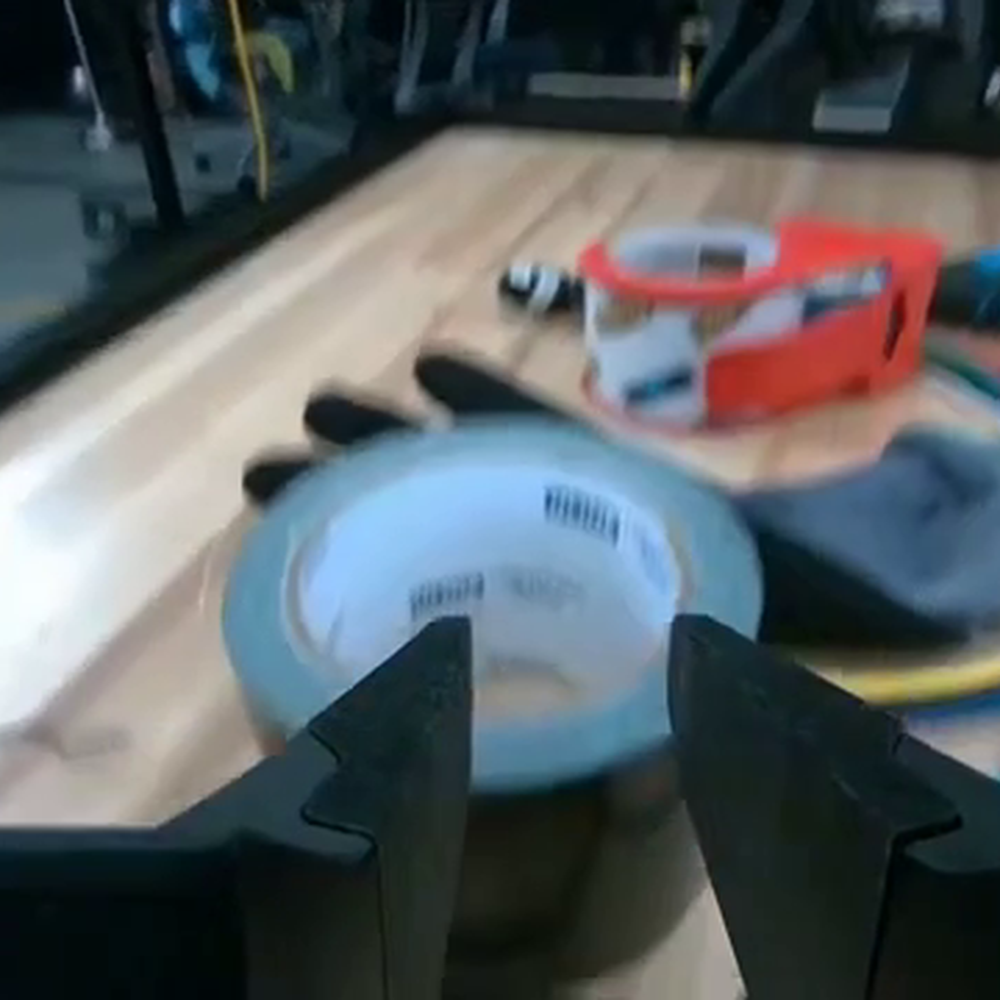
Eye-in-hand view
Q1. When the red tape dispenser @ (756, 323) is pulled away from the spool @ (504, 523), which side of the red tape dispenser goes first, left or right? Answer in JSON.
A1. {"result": "right"}

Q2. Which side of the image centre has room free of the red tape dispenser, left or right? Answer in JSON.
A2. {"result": "left"}

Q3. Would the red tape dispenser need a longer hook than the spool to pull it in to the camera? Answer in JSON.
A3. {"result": "yes"}

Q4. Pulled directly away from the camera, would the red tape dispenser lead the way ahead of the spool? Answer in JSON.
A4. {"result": "yes"}

